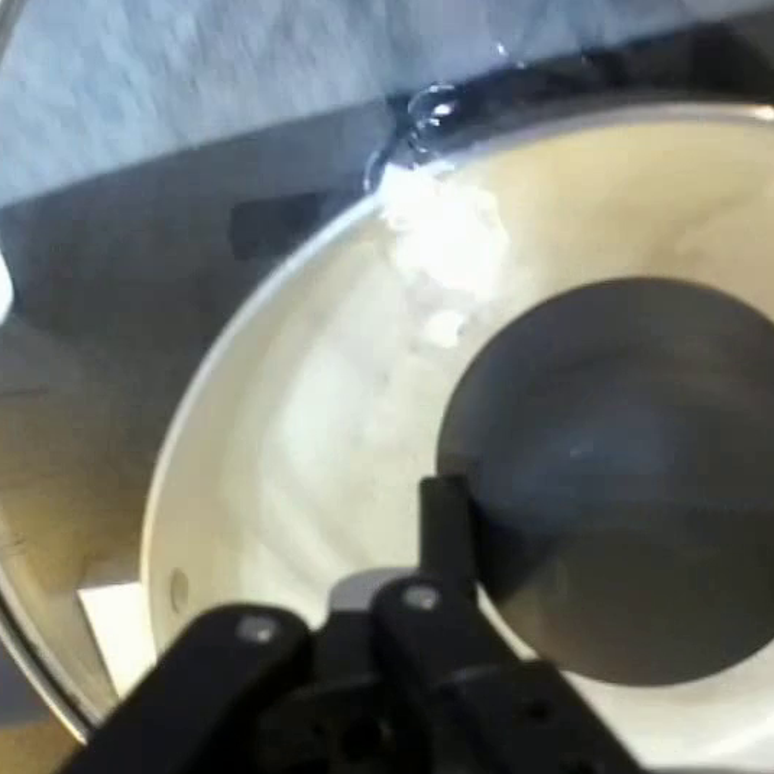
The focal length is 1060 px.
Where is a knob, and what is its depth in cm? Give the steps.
Location: (637, 453)
Endpoints: (573, 289), (728, 667)
Span in the image = √((728 − 573)² + (667 − 289)²) = 409 px
Real span ≈ 6.2 cm
Distance from the camera = focal length × real span ÷ span in the image = 1060 × 6.2 ÷ 409 = 16.1 cm
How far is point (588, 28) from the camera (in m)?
0.284
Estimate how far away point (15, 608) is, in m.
0.216
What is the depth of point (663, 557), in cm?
15.3
